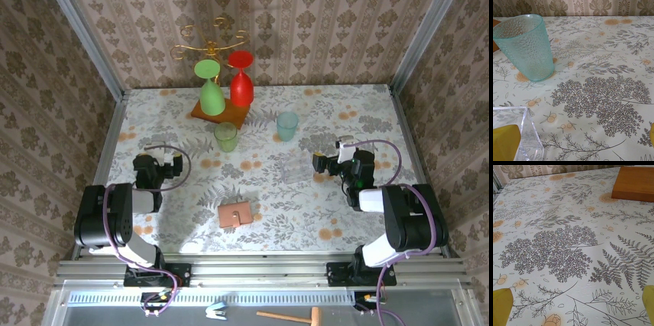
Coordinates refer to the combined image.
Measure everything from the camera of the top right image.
How wide is the teal cup at (524, 47), for grasping purposes?
A: 11.2 cm B: 3.9 cm C: 2.3 cm D: 6.6 cm
D
Can u tell how long the teal cup at (524, 47) is
A: 10.9 cm B: 22.3 cm C: 45.9 cm
A
